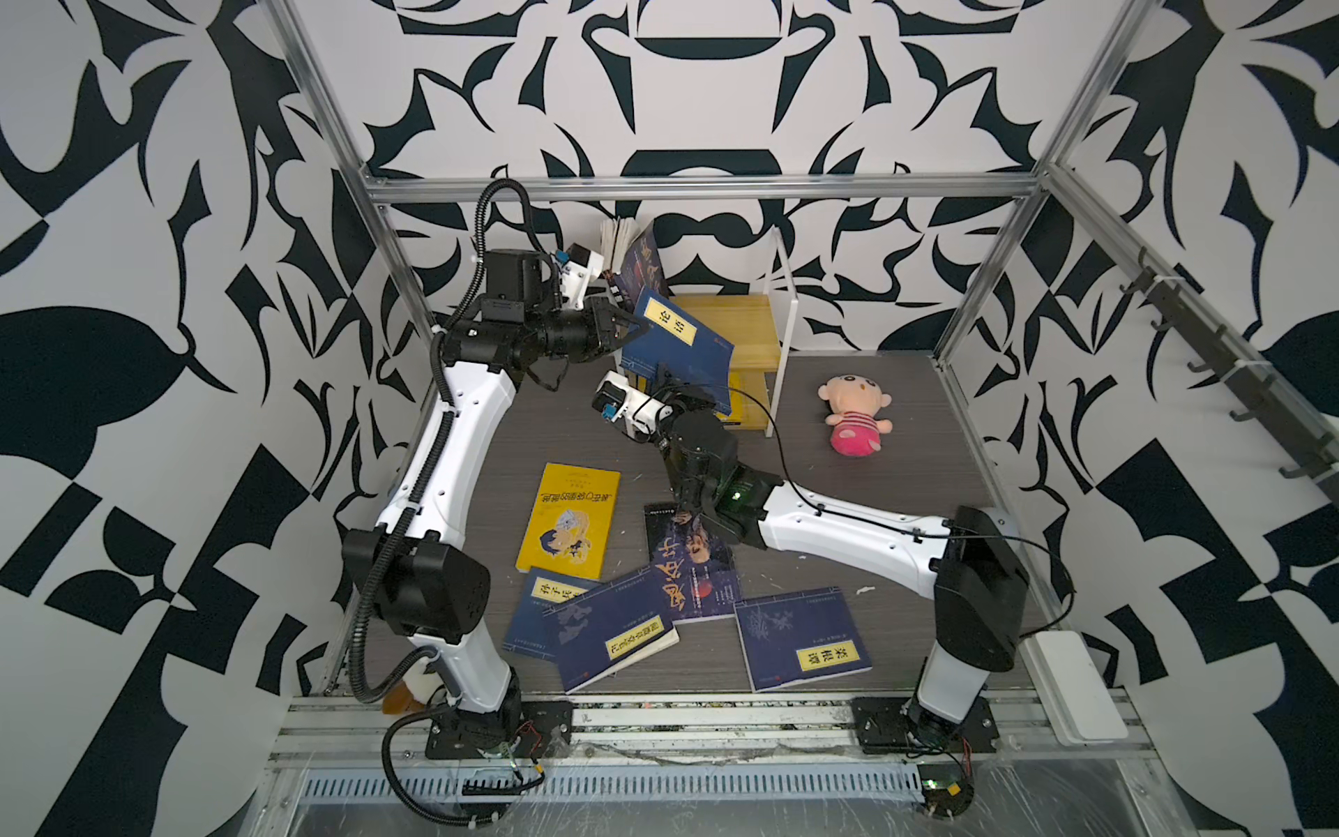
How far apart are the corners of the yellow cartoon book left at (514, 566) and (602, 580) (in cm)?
15.2
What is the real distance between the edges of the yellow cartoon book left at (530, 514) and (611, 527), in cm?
15.0
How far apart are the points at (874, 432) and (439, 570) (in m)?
0.856
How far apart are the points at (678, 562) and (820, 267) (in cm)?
67.9
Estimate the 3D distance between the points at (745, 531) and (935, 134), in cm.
77.9
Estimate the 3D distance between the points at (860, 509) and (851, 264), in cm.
73.7
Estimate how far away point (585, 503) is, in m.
0.983
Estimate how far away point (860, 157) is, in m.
0.941
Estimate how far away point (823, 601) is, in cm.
86.8
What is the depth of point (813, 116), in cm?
88.1
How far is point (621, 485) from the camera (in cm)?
101.5
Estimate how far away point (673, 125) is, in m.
0.892
